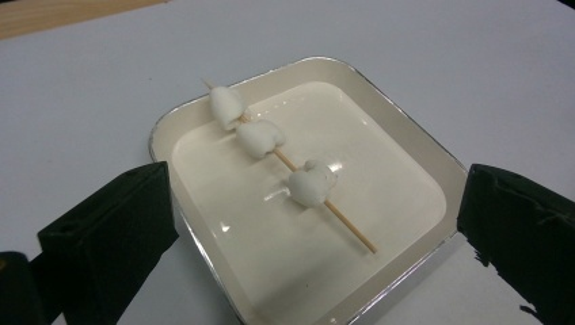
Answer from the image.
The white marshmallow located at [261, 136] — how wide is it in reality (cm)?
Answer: Looks like 2.3 cm.
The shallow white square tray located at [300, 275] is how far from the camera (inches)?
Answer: Close to 5.8 in.
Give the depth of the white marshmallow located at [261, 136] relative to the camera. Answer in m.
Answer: 0.174 m, roughly.
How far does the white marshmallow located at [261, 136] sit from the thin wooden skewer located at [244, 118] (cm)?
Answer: I'd say 1.9 cm.
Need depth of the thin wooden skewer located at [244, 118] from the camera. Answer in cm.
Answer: 18.4 cm from the camera.
